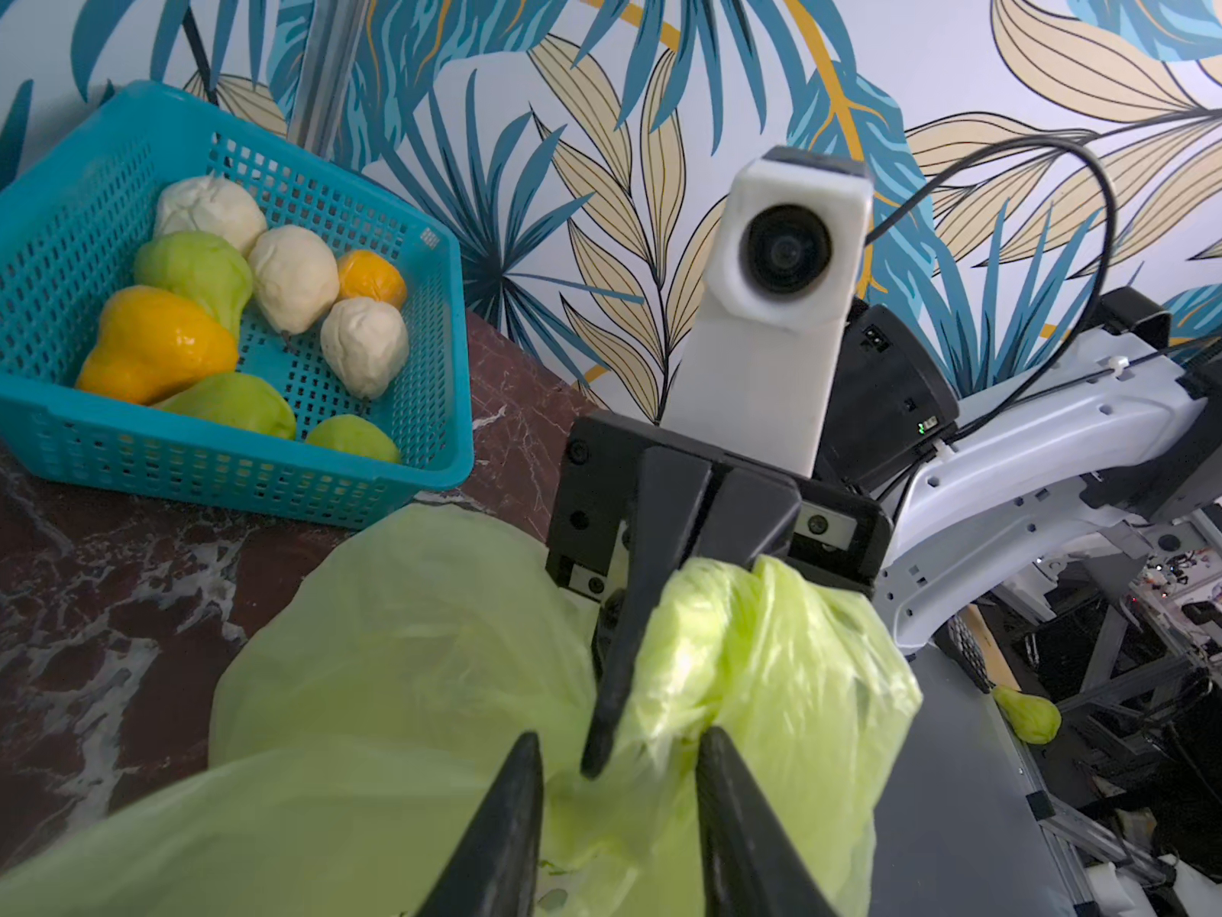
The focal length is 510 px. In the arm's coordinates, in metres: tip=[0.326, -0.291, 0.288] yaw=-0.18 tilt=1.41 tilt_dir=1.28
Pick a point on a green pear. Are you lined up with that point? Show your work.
Green pear: pixel (344, 434)
Where the gripper would land if lowered vertically: (620, 746)
Gap right in the picture ≈ -0.099 m
Gap up in the picture ≈ 0.250 m
Picture right, in the arm's axes = (cos(yaw), sin(yaw)) = (cos(-0.18), sin(-0.18)) = (0.984, -0.179)
Picture up, in the arm's axes = (-sin(yaw), cos(yaw)) = (0.179, 0.984)
Move = gap right × picture right + gap up × picture up = -0.099 × (0.984, -0.179) + 0.250 × (0.179, 0.984) = (-0.053, 0.264) m
New position = tip + move = (0.326, -0.291) + (-0.053, 0.264) = (0.273, -0.027) m
Distance to move = √((-0.053)² + 0.264²) = 0.269 m
Lined up (within 0.02 m)? 0.269 ≥ 0.02, so no
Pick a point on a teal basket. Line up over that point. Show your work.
Teal basket: pixel (23, 303)
Where the gripper would land if lowered vertically: (620, 746)
Gap right in the picture ≈ -0.270 m
Gap up in the picture ≈ 0.233 m
Picture right, in the arm's axes = (cos(yaw), sin(yaw)) = (cos(-0.18), sin(-0.18)) = (0.984, -0.179)
Picture up, in the arm's axes = (-sin(yaw), cos(yaw)) = (0.179, 0.984)
Move = gap right × picture right + gap up × picture up = -0.270 × (0.984, -0.179) + 0.233 × (0.179, 0.984) = (-0.224, 0.278) m
New position = tip + move = (0.326, -0.291) + (-0.224, 0.278) = (0.102, -0.013) m
Distance to move = √((-0.224)² + 0.278²) = 0.357 m
Lined up to begin with (within 0.02 m)? 0.357 ≥ 0.02, so no
